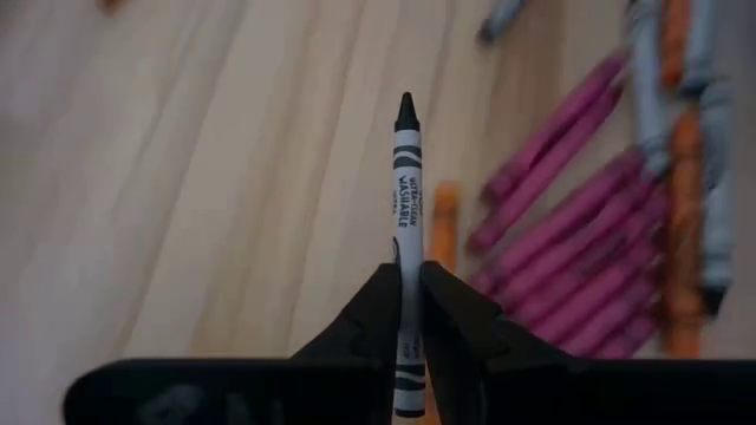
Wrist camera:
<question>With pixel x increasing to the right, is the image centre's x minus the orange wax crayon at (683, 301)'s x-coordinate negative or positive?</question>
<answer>negative</answer>
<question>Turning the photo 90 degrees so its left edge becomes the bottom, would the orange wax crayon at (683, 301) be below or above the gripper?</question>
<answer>above</answer>
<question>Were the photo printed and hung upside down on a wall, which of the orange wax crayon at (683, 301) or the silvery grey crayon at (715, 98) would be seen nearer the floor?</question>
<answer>the silvery grey crayon</answer>
